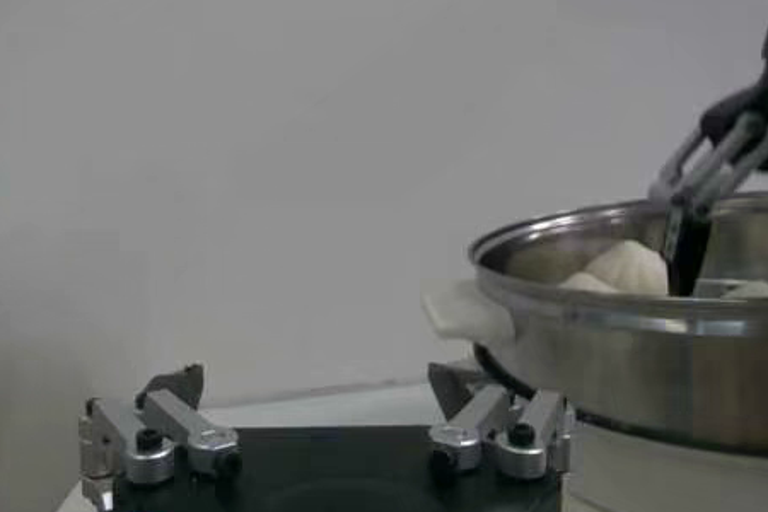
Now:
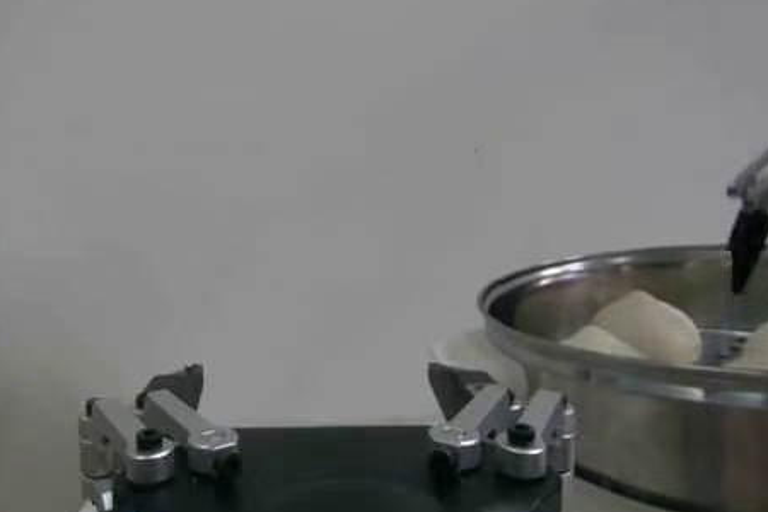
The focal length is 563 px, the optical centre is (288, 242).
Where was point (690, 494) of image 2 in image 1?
[669, 423]
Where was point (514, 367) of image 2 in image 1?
[502, 315]
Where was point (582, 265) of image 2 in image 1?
[573, 219]
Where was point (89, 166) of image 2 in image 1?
[84, 134]
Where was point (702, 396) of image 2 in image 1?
[684, 328]
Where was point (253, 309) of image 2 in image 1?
[251, 274]
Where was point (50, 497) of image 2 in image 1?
[57, 462]
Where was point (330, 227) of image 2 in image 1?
[325, 191]
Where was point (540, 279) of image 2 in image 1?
[530, 232]
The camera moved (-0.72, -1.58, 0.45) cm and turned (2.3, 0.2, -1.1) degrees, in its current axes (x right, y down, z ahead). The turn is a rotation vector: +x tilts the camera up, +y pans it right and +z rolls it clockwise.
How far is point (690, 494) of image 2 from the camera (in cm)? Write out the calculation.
Same point in image 1: (669, 423)
Lens distortion: small
Corrected for the turn = (669, 423) rotated by (-2.3, -0.2, 1.1) degrees = (668, 455)
Disparity in y = 455 - 494 = -39 px
Pixels from centre = 455 - 242 = 213 px
Depth = (focal length * move down - pixels from centre * move ahead) / disparity = (563 * (-1.58) - 213 * 0.45) / (-39) = (-889.54 - 95.85) / (-39) = -985.39 / (-39) = 25.3 cm
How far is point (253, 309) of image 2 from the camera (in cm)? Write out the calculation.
Same point in image 1: (251, 274)
Lens distortion: small
Corrected for the turn = (251, 274) rotated by (-2.3, -0.2, 1.1) degrees = (248, 296)
Disparity in y = 296 - 309 = -13 px
Pixels from centre = 296 - 242 = 54 px
Depth = (focal length * move down - pixels from centre * move ahead) / disparity = (563 * (-1.58) - 54 * 0.45) / (-13) = (-889.54 - 24.3) / (-13) = -913.84 / (-13) = 70.3 cm
